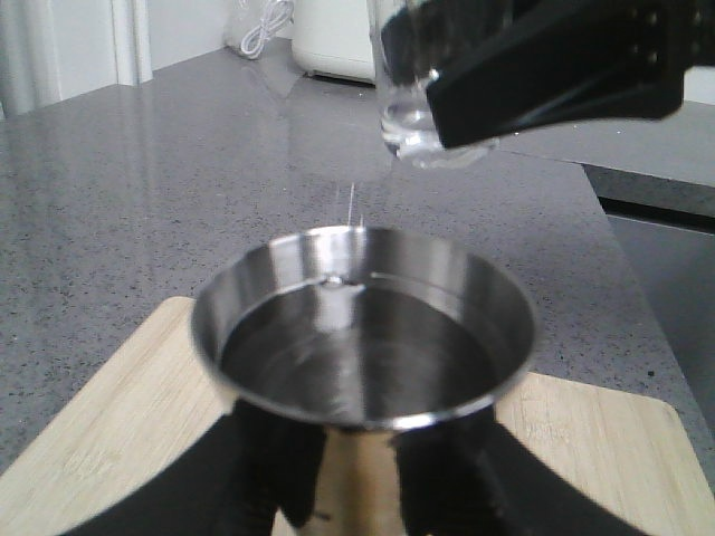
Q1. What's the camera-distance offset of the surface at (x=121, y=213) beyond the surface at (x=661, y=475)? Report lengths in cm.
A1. 19.2 cm

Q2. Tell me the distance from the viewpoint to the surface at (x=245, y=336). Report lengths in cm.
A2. 9.7 cm

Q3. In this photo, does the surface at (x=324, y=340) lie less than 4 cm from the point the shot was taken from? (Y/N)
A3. N

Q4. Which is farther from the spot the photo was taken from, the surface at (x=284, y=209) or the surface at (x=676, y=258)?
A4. the surface at (x=676, y=258)

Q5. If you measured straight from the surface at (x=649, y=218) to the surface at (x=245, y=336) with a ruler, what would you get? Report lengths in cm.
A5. 74.0 cm

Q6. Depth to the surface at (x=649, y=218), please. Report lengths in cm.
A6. 71.9 cm

